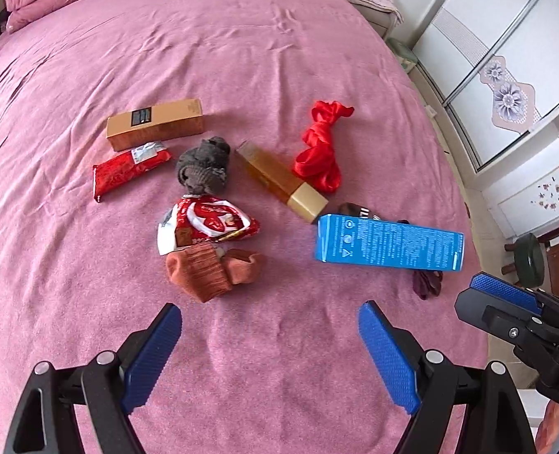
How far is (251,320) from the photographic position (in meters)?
0.24

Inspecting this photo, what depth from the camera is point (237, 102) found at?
33.8cm

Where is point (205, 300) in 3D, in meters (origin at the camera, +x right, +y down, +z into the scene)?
(-0.068, 0.067, 0.220)

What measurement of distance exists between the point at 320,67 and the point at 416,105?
22.8 centimetres

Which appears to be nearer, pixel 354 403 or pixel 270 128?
pixel 354 403

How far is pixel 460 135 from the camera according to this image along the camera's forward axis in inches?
48.09

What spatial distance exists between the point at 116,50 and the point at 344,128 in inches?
19.15

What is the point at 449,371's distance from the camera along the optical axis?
0.06 meters

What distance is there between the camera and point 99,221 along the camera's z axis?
0.789 ft

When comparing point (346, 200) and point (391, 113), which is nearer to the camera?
point (346, 200)

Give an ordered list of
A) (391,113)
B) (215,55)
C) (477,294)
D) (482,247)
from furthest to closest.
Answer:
(482,247), (391,113), (215,55), (477,294)

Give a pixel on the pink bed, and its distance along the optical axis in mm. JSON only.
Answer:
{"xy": [63, 313], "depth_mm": 191}

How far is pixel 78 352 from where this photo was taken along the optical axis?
0.18 metres

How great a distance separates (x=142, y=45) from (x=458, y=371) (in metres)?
0.62

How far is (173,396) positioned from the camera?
0.632 feet

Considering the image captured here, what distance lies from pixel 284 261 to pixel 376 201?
0.510ft

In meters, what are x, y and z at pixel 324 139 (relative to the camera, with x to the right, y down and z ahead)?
(0.058, -0.113, 0.312)

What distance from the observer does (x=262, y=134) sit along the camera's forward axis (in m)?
0.32
